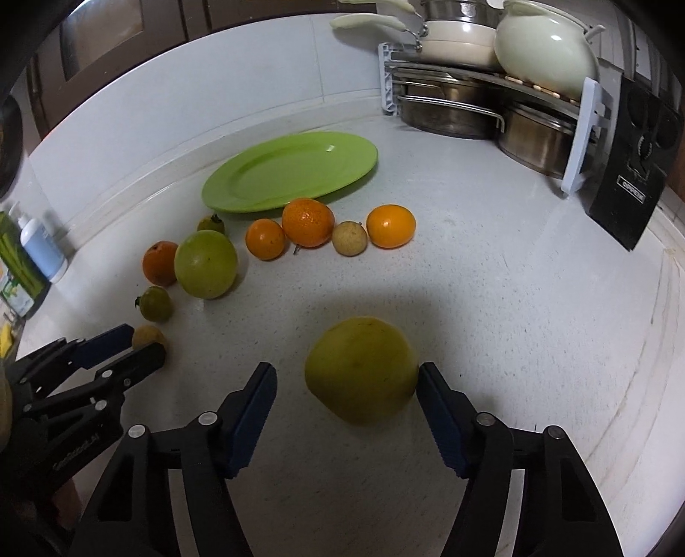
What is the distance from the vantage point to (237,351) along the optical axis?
0.153 meters

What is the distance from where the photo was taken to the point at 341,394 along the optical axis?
93 millimetres

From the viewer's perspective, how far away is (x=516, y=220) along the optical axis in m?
0.211

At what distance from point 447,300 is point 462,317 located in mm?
15

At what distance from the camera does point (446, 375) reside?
0.131 meters

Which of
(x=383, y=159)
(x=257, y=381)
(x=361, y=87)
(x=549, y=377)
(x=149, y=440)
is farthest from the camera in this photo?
(x=361, y=87)

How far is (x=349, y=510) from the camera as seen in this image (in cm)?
9.3

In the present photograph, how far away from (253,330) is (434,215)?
0.178m

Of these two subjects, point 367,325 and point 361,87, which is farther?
point 361,87

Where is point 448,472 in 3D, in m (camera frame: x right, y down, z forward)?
(0.049, 0.086, 0.099)

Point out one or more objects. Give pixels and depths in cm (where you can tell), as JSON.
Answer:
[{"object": "soap bottle", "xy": [43, 251]}, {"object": "empty green plate", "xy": [291, 169], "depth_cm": 29.9}, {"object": "large yellow-green fruit", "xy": [362, 371], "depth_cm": 9.3}]

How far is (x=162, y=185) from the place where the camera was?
0.356 metres

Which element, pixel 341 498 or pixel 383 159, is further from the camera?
pixel 383 159

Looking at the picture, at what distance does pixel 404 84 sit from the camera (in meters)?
0.332

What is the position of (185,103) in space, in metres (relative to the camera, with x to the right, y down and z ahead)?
(-0.269, -0.319, 0.289)

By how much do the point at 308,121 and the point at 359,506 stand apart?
535 millimetres

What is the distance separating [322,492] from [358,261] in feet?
0.497

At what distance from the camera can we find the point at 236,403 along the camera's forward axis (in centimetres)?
7.8
